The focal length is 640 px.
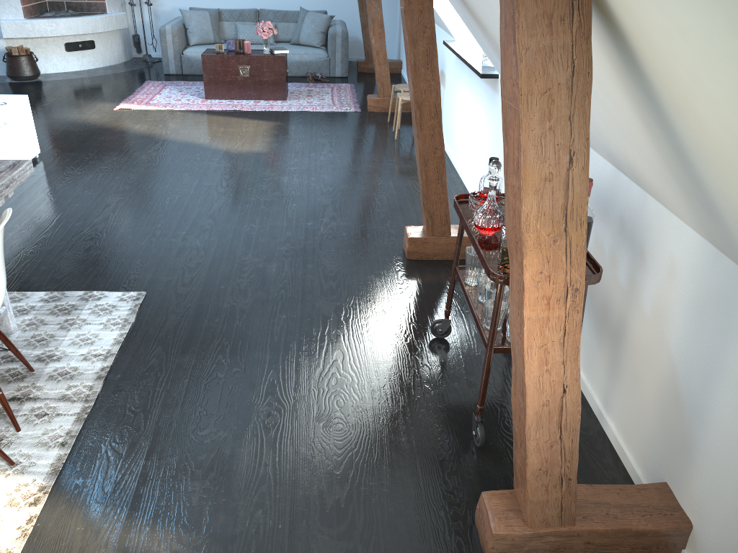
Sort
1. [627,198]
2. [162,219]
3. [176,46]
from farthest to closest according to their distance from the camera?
[176,46] → [162,219] → [627,198]

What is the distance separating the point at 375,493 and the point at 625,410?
978mm

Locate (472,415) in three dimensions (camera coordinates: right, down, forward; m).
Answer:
(0.42, 0.57, 2.59)

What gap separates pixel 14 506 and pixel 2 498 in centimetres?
7

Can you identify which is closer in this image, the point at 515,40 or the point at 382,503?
the point at 515,40

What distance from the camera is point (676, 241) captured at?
203 cm

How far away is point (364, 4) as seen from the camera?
852 centimetres

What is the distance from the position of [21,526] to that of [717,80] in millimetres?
2261

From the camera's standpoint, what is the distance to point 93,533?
204 centimetres

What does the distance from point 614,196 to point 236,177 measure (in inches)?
128

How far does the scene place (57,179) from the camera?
4853mm

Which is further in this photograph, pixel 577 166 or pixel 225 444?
pixel 225 444

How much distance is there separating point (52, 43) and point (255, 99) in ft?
10.1

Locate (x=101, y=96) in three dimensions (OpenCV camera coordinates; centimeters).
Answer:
(-304, -205, 727)

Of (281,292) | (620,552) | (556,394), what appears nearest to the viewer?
(556,394)

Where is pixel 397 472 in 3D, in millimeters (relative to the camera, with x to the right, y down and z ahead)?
(103, 709, 2307)

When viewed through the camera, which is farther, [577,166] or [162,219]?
[162,219]

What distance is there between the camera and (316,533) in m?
2.06

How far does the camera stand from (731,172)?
4.13 feet

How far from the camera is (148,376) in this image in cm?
276

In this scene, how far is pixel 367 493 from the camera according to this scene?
7.27 feet

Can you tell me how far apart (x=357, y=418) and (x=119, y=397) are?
99 centimetres

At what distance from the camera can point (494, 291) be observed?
2527 millimetres
